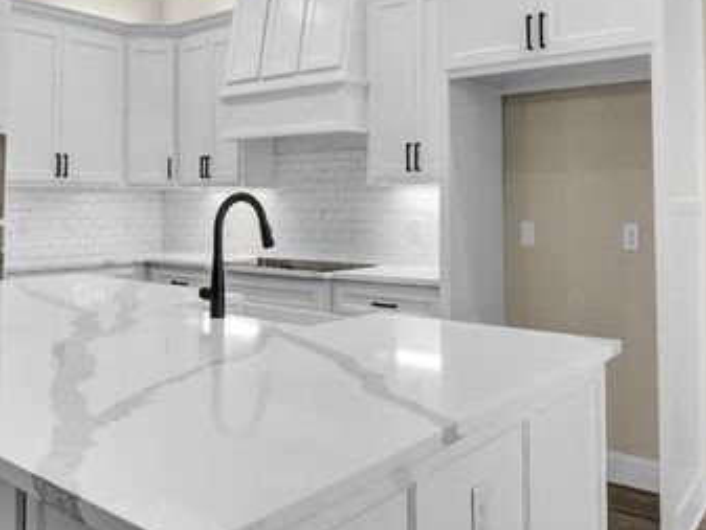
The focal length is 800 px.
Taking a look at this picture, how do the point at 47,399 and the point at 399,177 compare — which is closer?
the point at 47,399

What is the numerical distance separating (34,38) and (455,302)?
3.08 metres

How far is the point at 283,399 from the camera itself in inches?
56.5

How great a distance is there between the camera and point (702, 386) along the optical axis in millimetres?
3591

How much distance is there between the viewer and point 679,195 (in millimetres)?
3265

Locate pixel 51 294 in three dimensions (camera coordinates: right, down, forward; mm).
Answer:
(-1053, 93, 2762)

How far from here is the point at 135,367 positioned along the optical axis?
1656 mm

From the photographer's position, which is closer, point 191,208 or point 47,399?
point 47,399

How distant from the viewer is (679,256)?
3.26m

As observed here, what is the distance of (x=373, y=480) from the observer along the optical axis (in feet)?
3.76

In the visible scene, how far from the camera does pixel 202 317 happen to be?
2315mm

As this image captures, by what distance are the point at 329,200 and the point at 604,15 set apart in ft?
7.56

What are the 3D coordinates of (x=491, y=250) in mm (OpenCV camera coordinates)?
(688, -95, 4151)

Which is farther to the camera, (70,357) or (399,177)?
(399,177)

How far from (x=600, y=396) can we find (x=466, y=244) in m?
1.87

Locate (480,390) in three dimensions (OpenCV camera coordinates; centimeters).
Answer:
(23, 22, 154)

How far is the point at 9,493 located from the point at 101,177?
384cm

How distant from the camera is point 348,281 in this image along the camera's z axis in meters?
4.18

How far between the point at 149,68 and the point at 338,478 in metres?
4.88

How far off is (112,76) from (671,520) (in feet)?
13.6

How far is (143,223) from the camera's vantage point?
5934 mm

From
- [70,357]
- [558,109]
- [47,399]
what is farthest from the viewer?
[558,109]

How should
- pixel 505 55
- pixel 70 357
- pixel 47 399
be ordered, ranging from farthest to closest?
pixel 505 55, pixel 70 357, pixel 47 399
